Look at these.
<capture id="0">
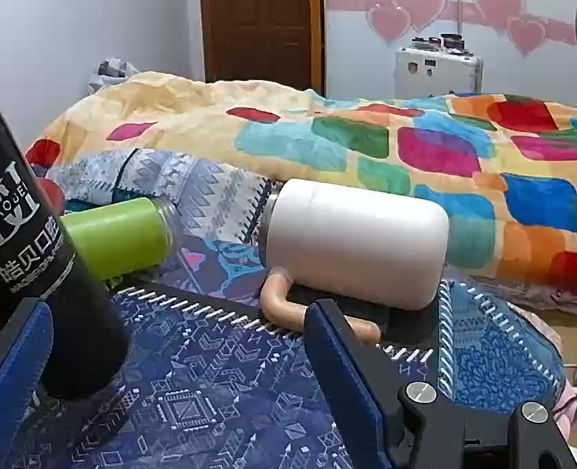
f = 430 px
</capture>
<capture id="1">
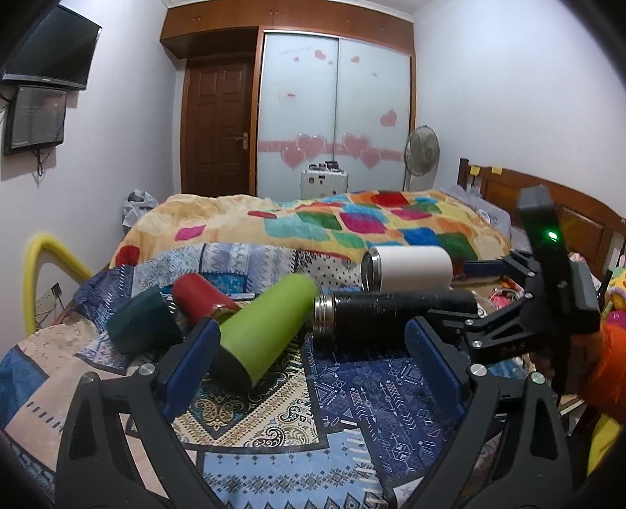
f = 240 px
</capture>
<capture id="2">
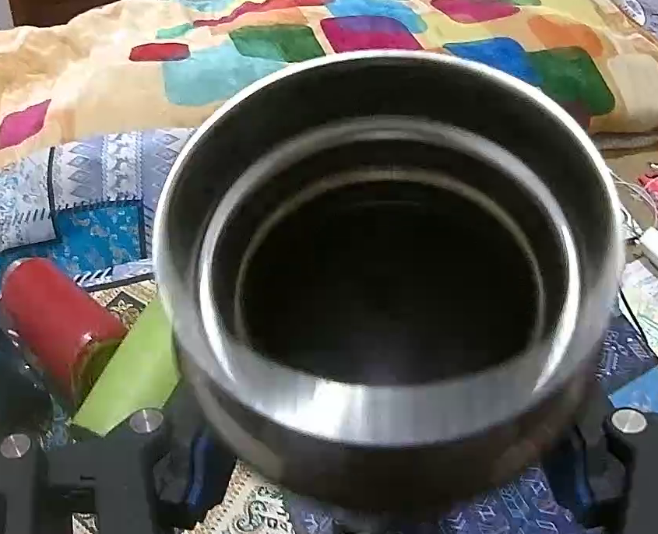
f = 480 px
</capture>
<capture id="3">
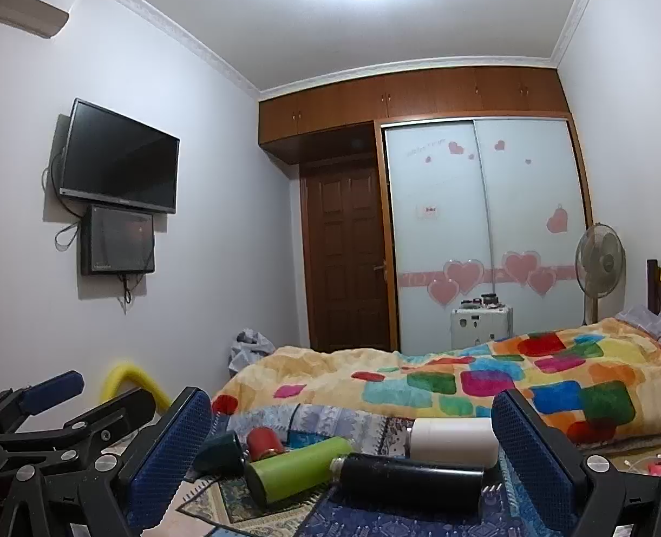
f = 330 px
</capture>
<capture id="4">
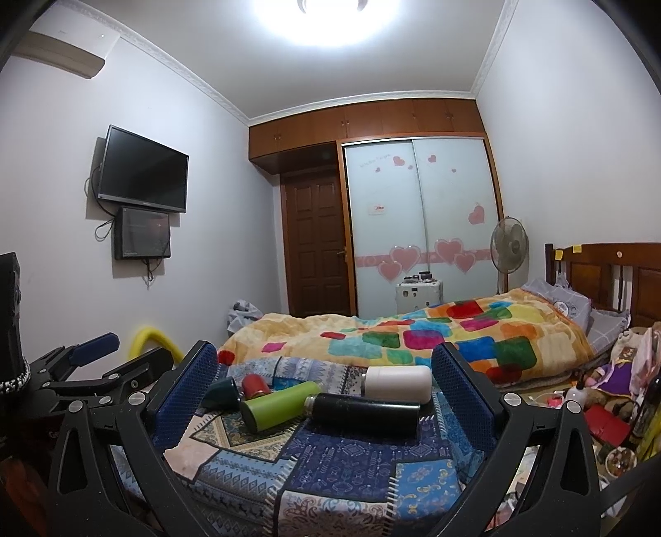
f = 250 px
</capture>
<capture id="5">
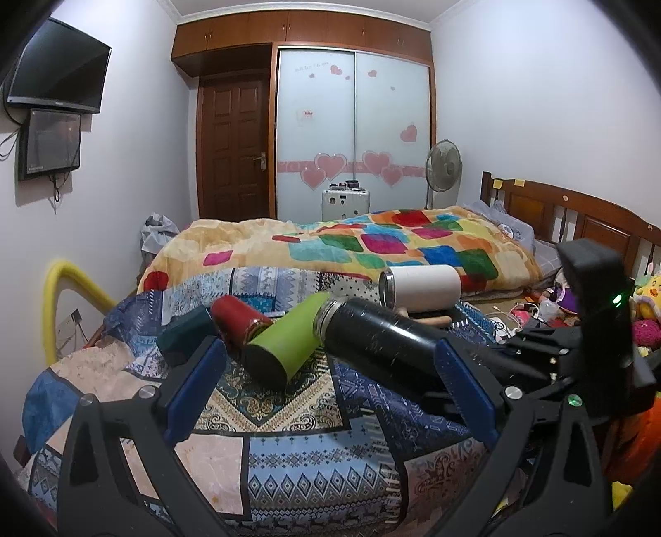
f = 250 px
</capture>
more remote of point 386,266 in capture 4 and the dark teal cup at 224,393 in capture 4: Point 386,266 in capture 4.
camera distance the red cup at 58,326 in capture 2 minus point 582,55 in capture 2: -49.2 cm.
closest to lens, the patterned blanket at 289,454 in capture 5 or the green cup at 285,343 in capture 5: The patterned blanket.
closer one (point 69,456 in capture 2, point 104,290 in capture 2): Point 69,456 in capture 2.
